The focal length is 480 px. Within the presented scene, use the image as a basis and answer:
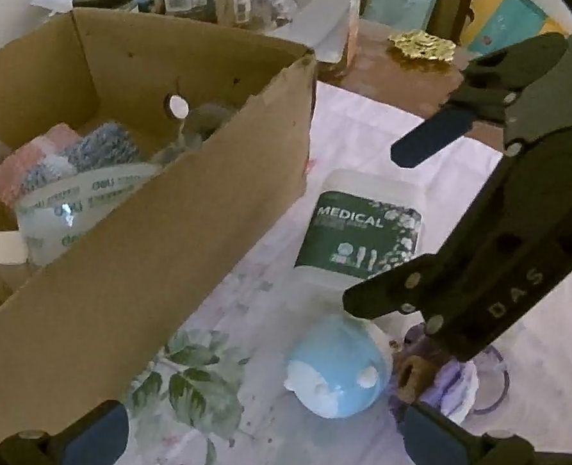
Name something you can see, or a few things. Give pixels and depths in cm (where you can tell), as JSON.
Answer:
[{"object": "blue round toy", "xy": [335, 369], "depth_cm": 19.4}, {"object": "purple hair tie", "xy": [451, 388]}]

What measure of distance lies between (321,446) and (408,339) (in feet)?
0.234

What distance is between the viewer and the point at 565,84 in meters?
0.145

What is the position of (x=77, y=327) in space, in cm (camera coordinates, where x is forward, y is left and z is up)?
(16.8, 8.0, -3.5)

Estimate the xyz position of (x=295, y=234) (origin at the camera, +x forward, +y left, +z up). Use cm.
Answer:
(29.8, -0.6, -0.1)

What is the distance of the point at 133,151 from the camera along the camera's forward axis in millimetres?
297

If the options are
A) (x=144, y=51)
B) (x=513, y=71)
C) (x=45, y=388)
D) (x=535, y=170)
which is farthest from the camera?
(x=144, y=51)

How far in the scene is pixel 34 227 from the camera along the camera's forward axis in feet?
0.659

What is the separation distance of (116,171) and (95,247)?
11.8cm

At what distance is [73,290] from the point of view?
0.157 meters

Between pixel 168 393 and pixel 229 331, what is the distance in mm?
47

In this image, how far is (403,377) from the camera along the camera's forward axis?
0.207m

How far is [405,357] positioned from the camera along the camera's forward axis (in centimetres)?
21.4

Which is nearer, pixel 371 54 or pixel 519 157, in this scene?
pixel 519 157

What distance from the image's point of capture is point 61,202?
208mm

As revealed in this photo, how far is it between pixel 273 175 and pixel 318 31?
22.2cm

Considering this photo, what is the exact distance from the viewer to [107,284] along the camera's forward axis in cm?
17.5

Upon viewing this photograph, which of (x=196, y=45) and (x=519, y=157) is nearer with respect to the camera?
(x=519, y=157)
